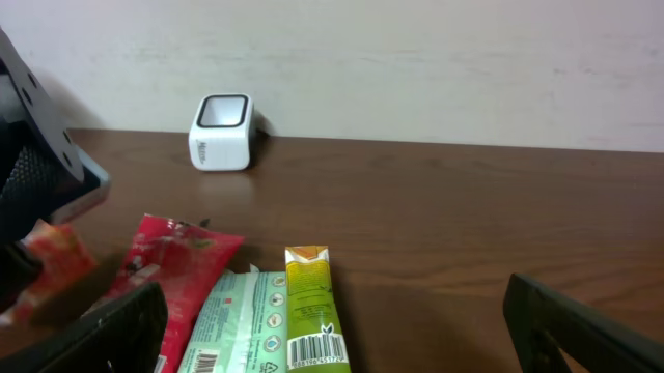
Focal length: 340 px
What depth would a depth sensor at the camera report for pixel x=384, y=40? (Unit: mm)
Looking through the camera, pixel x=384, y=40 is about 525 millimeters away.
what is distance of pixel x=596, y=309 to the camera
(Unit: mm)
The camera sees pixel x=596, y=309 at a depth of 293 millimeters.
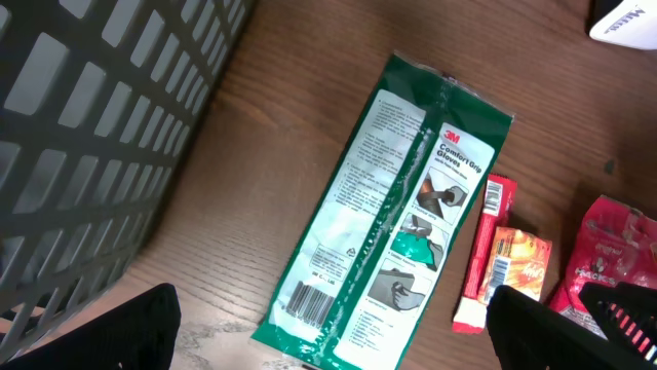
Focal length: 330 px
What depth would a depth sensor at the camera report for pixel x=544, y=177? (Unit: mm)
Looking through the camera, pixel x=544, y=177 is about 338 millimeters away.
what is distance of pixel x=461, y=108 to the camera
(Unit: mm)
The camera sees pixel x=461, y=108 at a depth of 328 millimeters.
